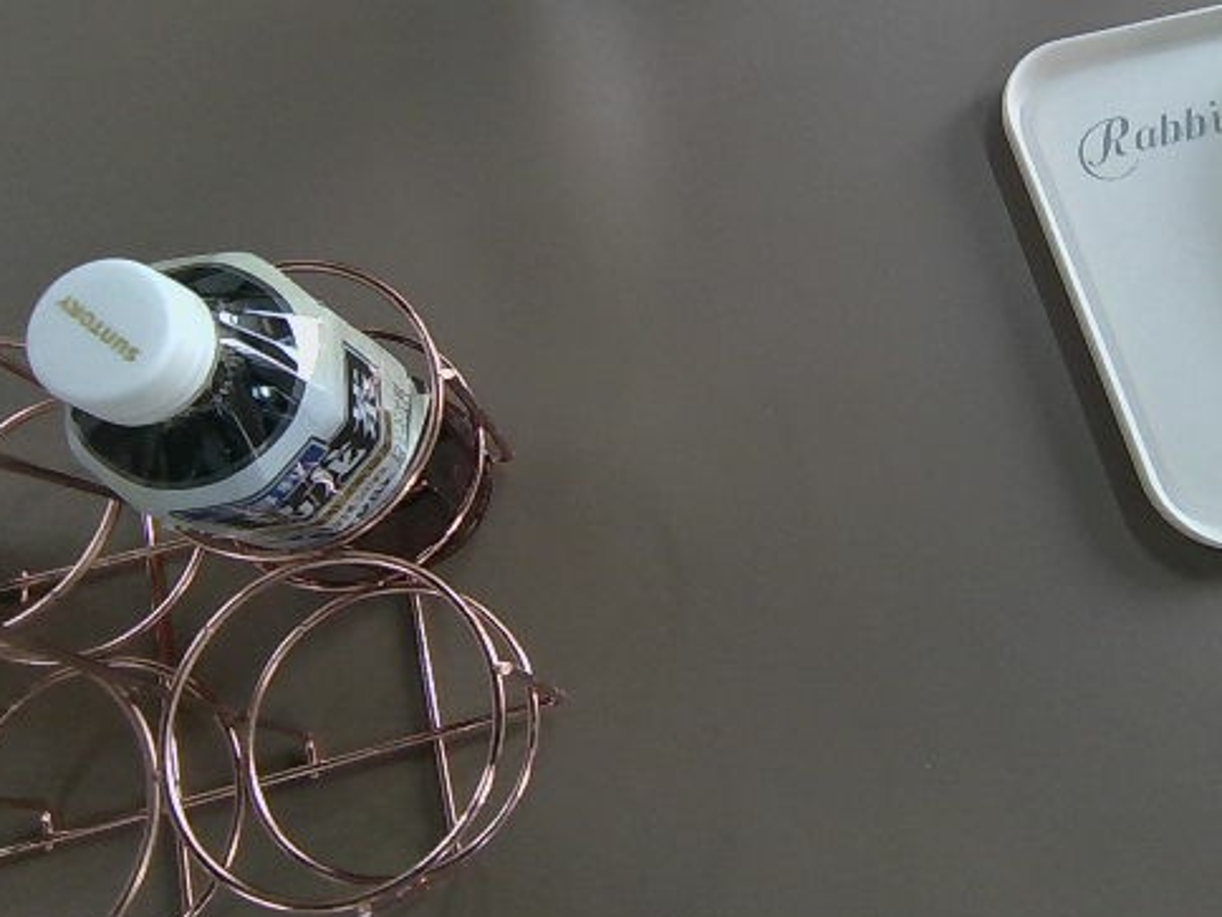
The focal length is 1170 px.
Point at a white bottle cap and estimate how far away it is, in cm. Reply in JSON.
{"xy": [119, 337], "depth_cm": 22.5}
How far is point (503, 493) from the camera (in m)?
0.43
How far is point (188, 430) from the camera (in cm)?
24.7
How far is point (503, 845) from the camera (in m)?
0.39
